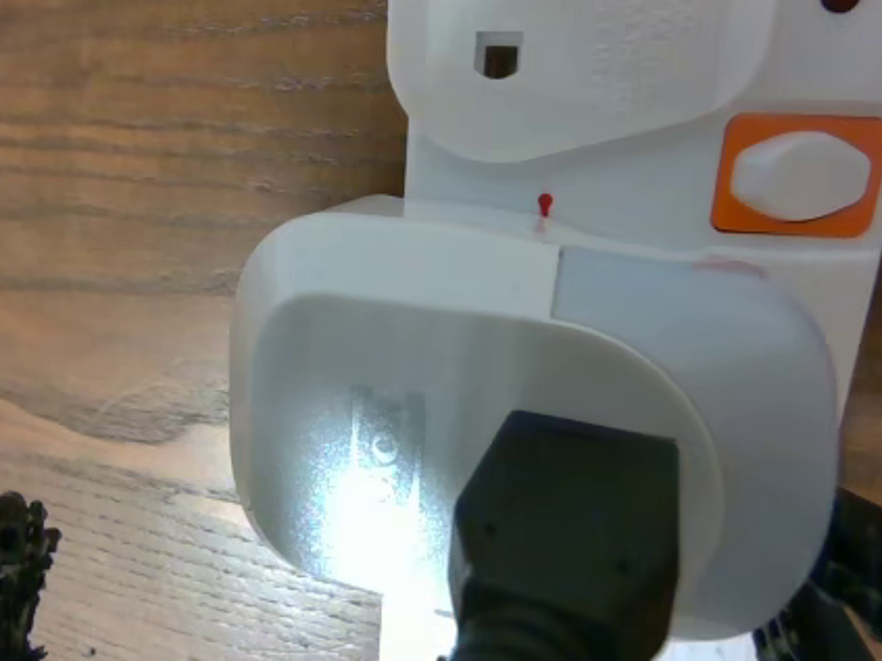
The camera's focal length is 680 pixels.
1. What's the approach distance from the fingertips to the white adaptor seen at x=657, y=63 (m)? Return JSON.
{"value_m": 0.016}
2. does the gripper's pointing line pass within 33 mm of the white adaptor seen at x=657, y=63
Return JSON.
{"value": false}
